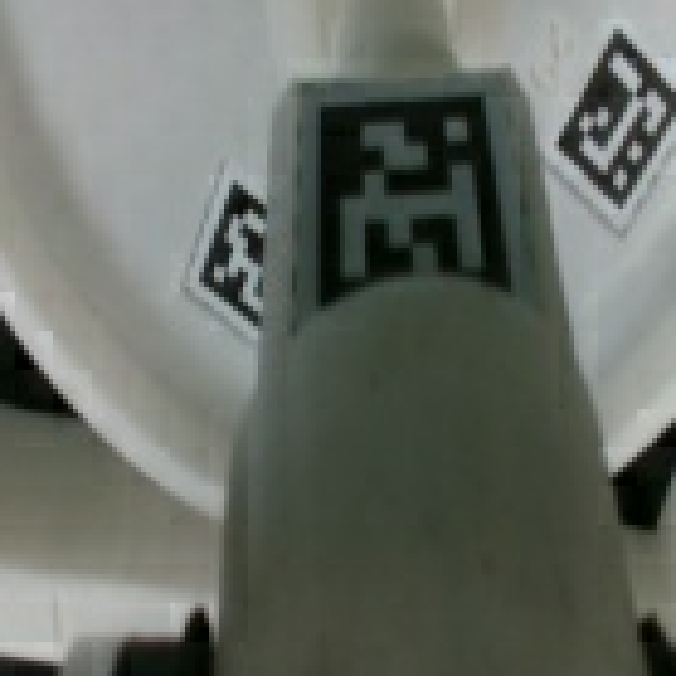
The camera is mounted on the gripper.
Question: What's the range from the camera to the point at x=245, y=85?
Answer: 16.9 cm

Question: Distance of the point at x=104, y=279 from the lens?
Answer: 18.8 cm

Question: Need the farther of the point at x=600, y=396 and the point at x=333, y=7 from the camera.
Answer: The point at x=600, y=396

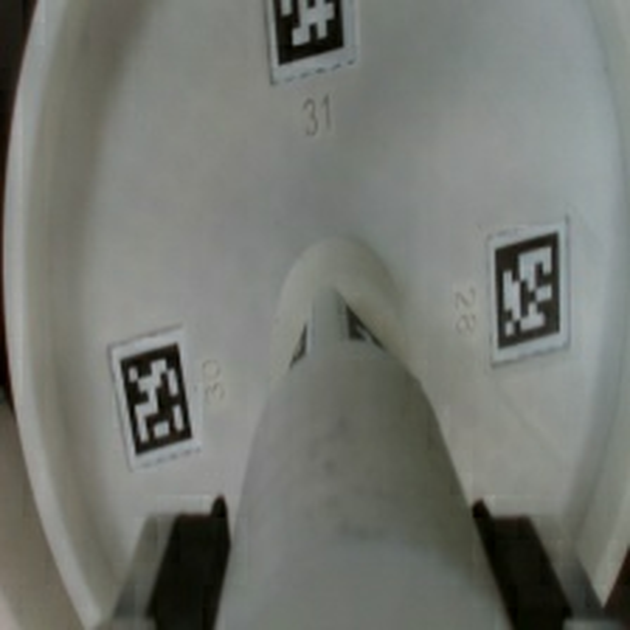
Question: What's the range from the camera to the point at x=558, y=161?
Answer: 13.9 cm

Question: Distance of the point at x=282, y=172 from the lens?
Answer: 14.0 cm

Question: Need the farther of the point at x=111, y=29 and the point at x=108, y=549 from the camera.
Answer: The point at x=108, y=549

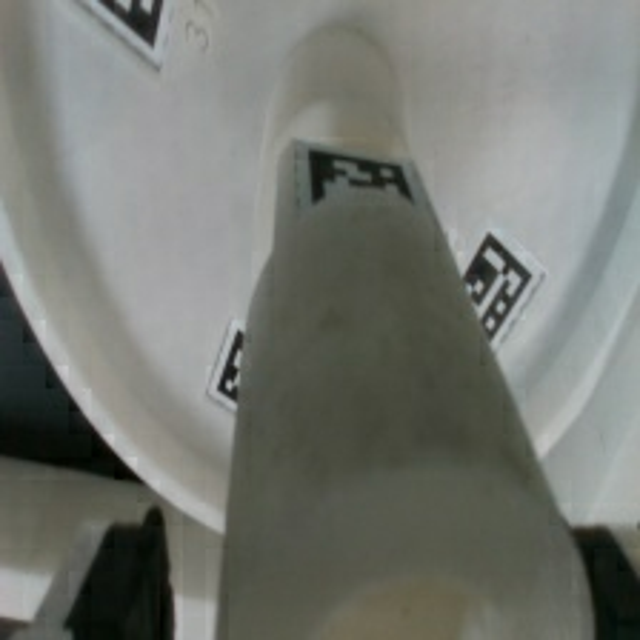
Question: What's the range from the camera to the point at x=155, y=258?
Answer: 14.9 cm

Question: Distance of the point at x=355, y=224 from the lens?
Answer: 6.8 cm

Question: Need the farther of the point at x=64, y=364 and the point at x=118, y=81 from the camera.
Answer: The point at x=64, y=364

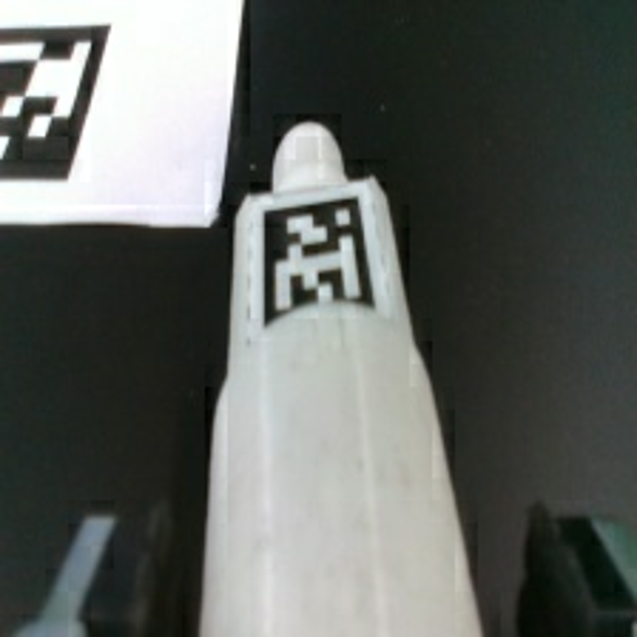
Question: What's the range from the camera to the point at x=356, y=484?
Answer: 6.5 cm

Question: Distance of the point at x=590, y=408 from the lens?
Answer: 11.3 cm

Question: Need the farther of the point at x=223, y=174 and the point at x=618, y=416 from the camera.
Answer: The point at x=223, y=174

